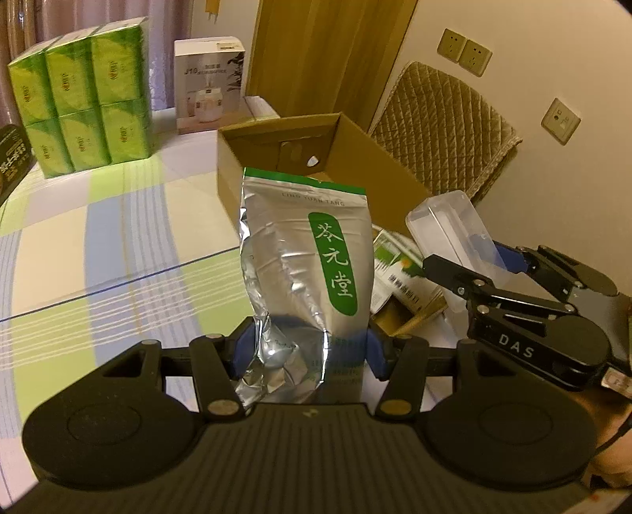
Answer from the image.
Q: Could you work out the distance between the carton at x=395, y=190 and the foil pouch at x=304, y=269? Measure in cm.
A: Roughly 32.6 centimeters.
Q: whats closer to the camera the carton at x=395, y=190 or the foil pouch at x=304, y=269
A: The foil pouch.
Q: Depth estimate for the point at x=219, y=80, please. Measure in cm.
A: Roughly 47.7 centimeters.
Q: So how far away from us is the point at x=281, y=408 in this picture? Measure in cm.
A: Roughly 6.0 centimeters.
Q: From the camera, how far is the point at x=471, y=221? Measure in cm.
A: Roughly 20.6 centimeters.
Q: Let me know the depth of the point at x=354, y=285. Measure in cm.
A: Roughly 13.0 centimeters.
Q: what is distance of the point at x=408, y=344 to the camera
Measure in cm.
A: Roughly 9.4 centimeters.
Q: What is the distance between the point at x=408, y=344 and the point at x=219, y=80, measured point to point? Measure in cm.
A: Roughly 56.5 centimeters.
